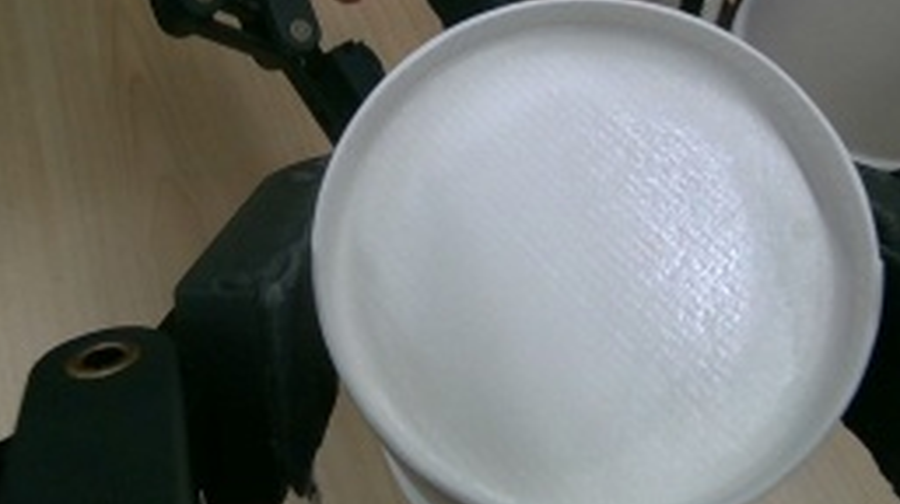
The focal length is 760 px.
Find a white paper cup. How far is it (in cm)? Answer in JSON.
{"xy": [597, 243], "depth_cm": 7.5}
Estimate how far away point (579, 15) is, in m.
0.081
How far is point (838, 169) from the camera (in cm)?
7.6
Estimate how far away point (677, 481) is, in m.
0.067
